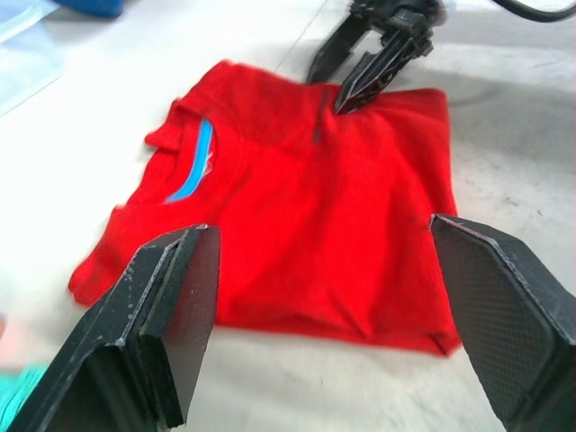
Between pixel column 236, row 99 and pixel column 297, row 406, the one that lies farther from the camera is pixel column 236, row 99.
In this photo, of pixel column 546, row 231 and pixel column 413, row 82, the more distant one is pixel column 413, row 82.
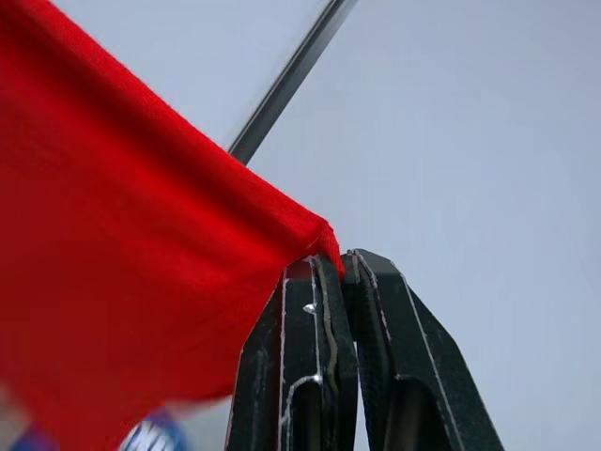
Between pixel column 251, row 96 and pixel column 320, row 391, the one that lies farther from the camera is pixel column 251, row 96.
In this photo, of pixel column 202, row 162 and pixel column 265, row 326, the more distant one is pixel column 202, row 162.
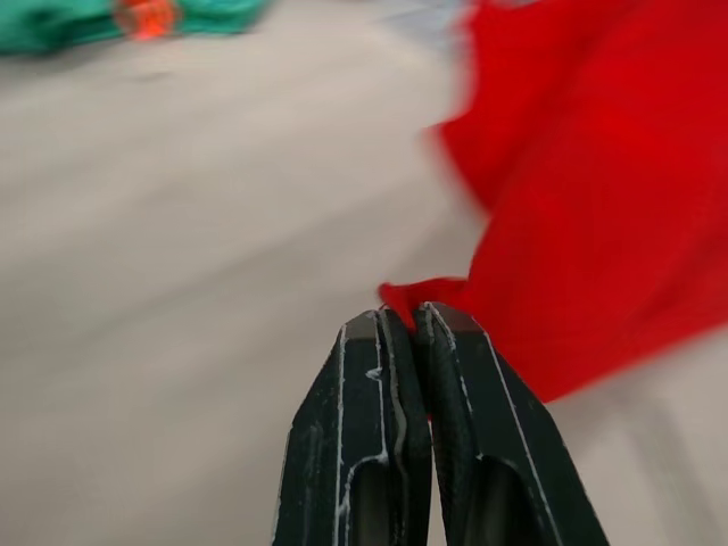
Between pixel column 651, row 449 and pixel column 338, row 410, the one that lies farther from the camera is pixel column 651, row 449.
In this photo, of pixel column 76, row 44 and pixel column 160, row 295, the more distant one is pixel column 76, row 44.
